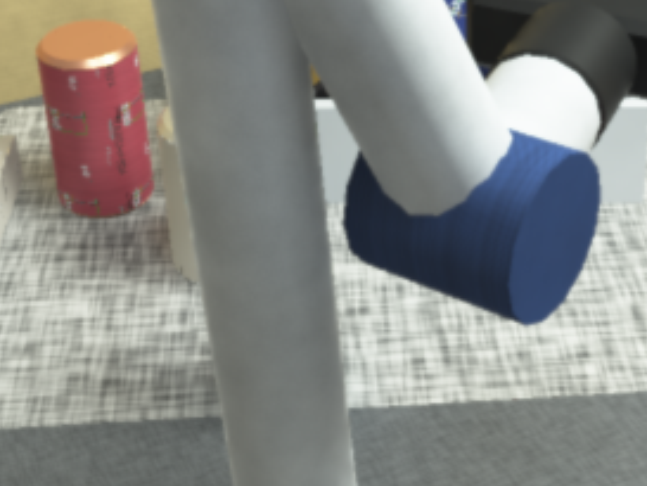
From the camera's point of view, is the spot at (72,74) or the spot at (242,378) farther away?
spot at (72,74)
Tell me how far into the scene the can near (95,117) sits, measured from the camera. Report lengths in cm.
106.7
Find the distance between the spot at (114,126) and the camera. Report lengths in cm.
107.6
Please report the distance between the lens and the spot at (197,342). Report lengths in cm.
99.7
